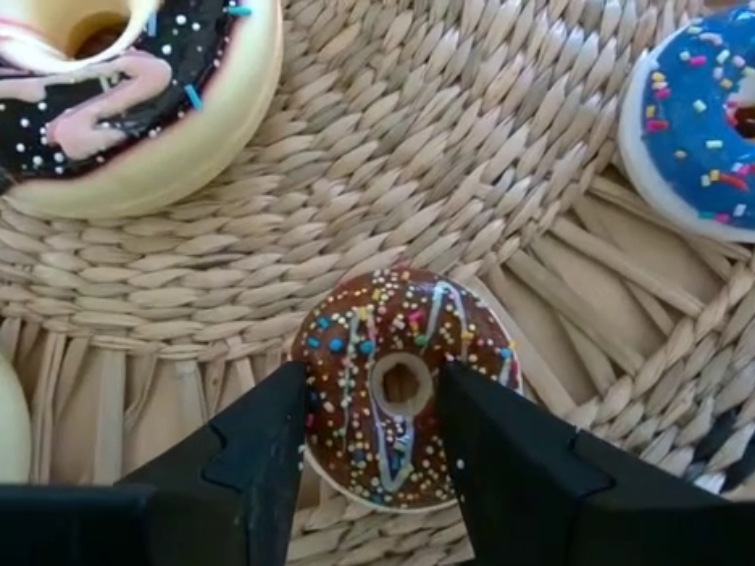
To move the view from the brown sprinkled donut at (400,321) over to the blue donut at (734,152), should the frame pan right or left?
Right.
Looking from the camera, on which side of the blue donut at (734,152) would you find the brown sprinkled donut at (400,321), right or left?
Left.
